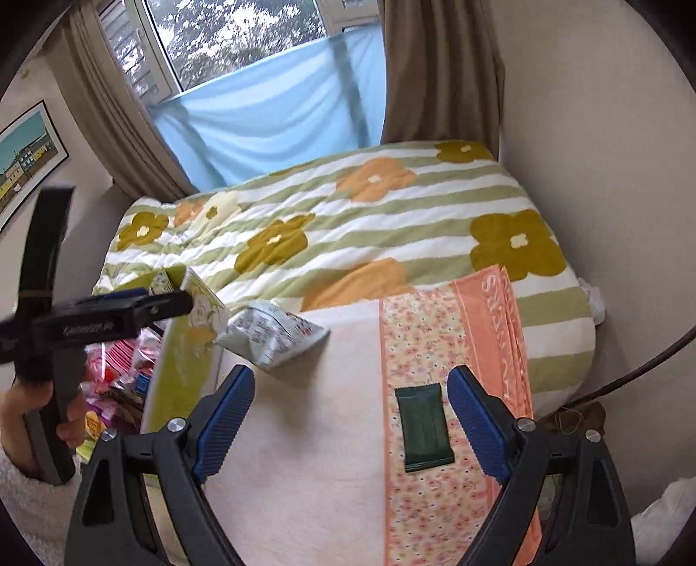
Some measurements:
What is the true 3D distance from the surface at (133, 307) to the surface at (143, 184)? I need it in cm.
168.0 centimetres

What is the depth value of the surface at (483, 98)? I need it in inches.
32.8 inches

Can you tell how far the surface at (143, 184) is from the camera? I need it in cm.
115.6 centimetres

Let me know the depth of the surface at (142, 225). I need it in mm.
1036 millimetres

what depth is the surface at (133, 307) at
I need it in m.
0.119 metres

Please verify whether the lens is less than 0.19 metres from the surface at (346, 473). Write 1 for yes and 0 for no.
0

